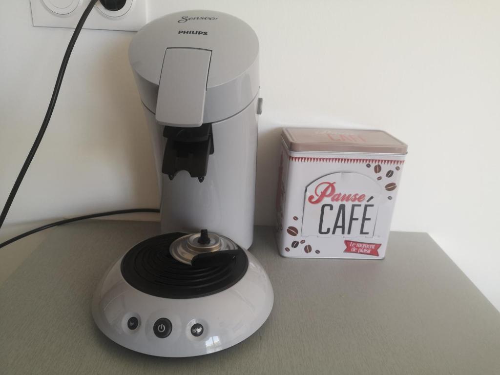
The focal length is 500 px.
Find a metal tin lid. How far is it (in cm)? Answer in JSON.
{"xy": [342, 140], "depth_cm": 66.6}
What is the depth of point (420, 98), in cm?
73.0
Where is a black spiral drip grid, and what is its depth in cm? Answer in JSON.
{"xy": [174, 273], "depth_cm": 55.9}
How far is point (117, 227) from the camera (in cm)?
78.3
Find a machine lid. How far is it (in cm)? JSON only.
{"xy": [196, 66], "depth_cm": 50.9}
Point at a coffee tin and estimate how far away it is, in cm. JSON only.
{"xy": [337, 192], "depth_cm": 66.9}
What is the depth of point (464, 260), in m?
0.837
